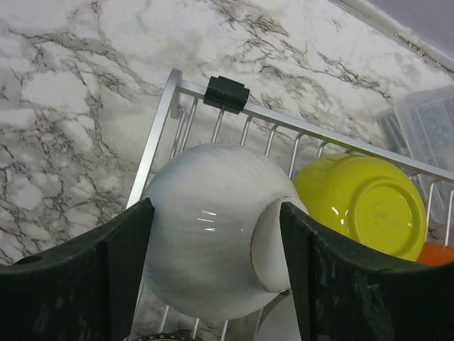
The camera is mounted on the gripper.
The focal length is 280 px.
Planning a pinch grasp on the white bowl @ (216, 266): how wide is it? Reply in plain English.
I'd estimate 6.8 cm.

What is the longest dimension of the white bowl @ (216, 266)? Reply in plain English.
Looks like 9.6 cm.

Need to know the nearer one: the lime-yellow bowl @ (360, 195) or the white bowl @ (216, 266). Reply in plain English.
The white bowl, by the look of it.

